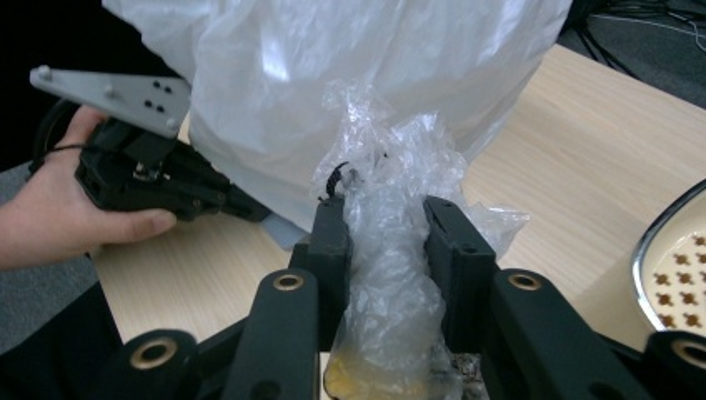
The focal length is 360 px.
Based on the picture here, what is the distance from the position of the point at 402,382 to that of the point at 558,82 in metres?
0.473

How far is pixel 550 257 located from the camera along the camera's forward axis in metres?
0.304

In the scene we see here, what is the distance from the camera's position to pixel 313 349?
5.4 cm

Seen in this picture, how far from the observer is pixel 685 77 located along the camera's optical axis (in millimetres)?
1371

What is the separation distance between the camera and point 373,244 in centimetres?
8.9

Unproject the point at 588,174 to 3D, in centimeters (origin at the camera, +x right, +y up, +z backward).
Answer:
(23.3, 2.5, -35.4)

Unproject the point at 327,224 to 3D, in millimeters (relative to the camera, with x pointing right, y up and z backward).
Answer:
(-6, -6, -89)

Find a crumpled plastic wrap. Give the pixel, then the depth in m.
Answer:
(387, 250), 0.088 m

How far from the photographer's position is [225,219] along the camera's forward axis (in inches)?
13.55

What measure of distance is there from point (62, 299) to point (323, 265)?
4.007ft

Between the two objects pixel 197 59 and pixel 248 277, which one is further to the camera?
pixel 248 277

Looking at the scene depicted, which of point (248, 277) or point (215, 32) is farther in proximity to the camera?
point (248, 277)

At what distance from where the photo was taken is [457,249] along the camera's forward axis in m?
0.076

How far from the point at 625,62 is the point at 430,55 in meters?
1.726

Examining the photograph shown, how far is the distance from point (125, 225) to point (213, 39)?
6.34 inches

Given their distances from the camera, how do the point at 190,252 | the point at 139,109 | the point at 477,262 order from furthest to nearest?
the point at 190,252 → the point at 139,109 → the point at 477,262

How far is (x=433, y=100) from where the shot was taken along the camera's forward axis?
18.2 centimetres

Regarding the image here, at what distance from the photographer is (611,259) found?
0.985 feet
